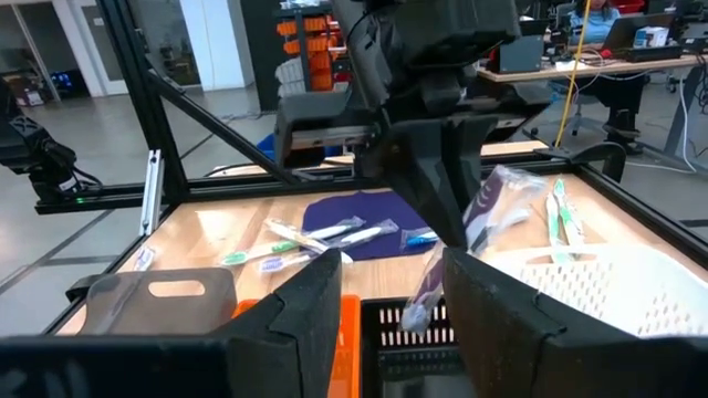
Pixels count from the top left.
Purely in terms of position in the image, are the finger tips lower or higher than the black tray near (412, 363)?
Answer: In the image, the finger tips appear higher than the black tray near (412, 363).
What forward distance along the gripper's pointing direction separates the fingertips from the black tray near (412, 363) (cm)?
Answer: Around 15.2 cm to go.
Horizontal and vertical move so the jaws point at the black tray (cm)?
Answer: Move 4.0 cm right and 19.4 cm down to align with the black tray.
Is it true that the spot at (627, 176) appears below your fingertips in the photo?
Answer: No.
